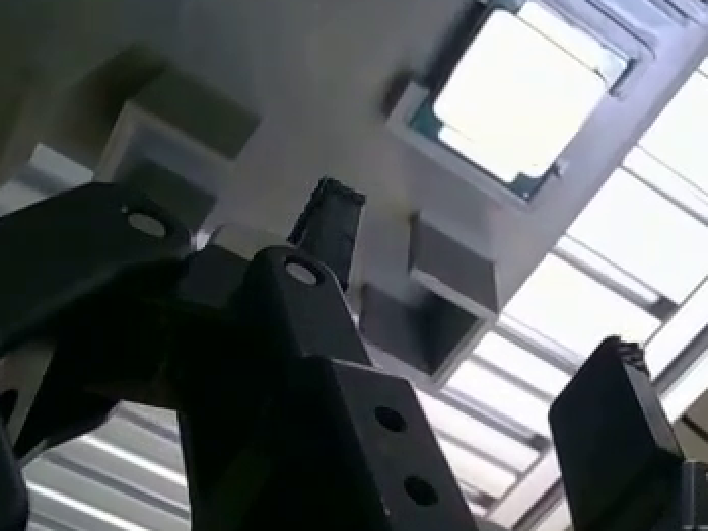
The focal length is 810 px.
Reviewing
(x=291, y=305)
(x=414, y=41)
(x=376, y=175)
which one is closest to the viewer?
(x=291, y=305)

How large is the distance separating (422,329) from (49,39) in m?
0.18

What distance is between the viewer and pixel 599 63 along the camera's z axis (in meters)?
0.24

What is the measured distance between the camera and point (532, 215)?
10.81 inches

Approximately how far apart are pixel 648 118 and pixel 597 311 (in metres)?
0.08

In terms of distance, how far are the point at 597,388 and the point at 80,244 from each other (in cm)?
9.2

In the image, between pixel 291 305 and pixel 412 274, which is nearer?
pixel 291 305

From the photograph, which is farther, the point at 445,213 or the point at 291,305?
the point at 445,213

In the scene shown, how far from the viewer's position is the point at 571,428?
5.63 inches

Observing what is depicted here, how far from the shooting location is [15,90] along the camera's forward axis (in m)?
0.13

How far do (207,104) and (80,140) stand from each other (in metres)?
0.05

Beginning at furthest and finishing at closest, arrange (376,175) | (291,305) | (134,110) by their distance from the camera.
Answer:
(376,175), (134,110), (291,305)

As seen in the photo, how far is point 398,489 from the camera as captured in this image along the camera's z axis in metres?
0.07

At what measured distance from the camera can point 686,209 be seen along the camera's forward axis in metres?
0.28

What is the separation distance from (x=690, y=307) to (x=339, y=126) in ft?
0.49

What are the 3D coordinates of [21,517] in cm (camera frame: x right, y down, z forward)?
(-2.5, 2.0, 6.3)

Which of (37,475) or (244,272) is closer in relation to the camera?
(244,272)

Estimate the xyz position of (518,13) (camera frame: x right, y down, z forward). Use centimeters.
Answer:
(4.8, -7.3, 23.5)

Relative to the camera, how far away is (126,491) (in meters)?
0.36

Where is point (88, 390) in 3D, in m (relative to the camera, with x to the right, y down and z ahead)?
(-0.031, 0.015, 0.099)

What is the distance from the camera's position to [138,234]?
102 millimetres

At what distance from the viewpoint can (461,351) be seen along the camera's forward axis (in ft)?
0.85

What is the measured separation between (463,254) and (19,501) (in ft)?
0.72
